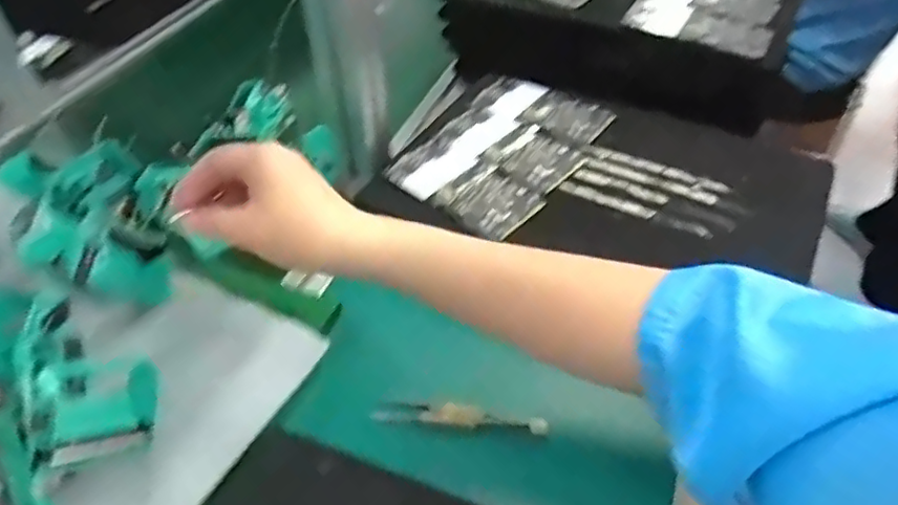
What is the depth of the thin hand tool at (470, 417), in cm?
46.1
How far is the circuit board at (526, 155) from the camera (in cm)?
59.6
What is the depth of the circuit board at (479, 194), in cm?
55.5
